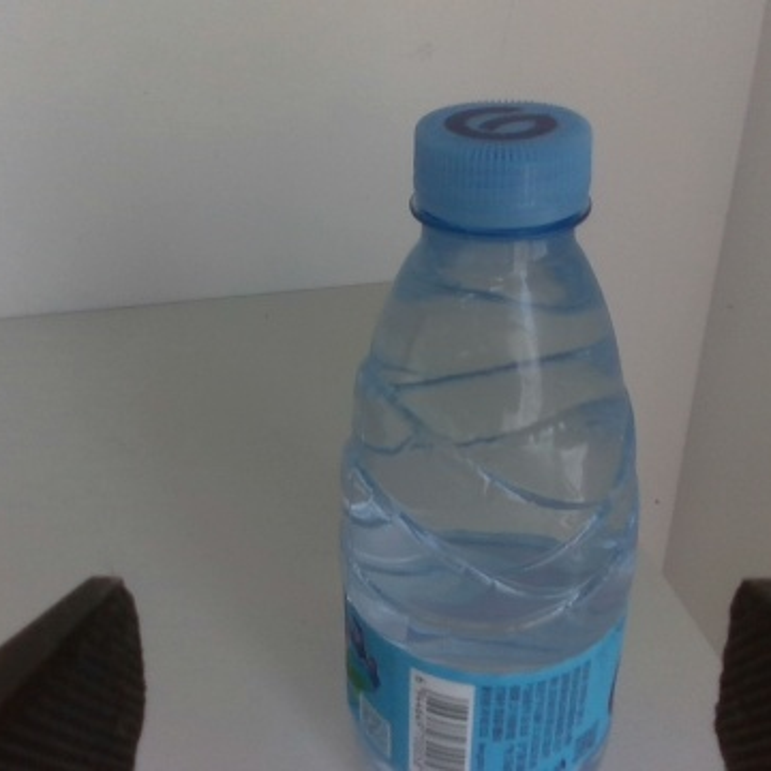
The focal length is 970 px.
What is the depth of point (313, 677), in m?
0.277
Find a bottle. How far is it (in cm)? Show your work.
Position in the image: (491, 504)
Edges: (352, 436), (632, 436)
Apparent size = 632 − 352 = 280 px
True size ≈ 5.8 cm
Distance = focal length × true size ÷ apparent size = 970 × 5.8 ÷ 280 = 20.1 cm
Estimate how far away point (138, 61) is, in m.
0.414
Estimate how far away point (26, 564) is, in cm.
31.8
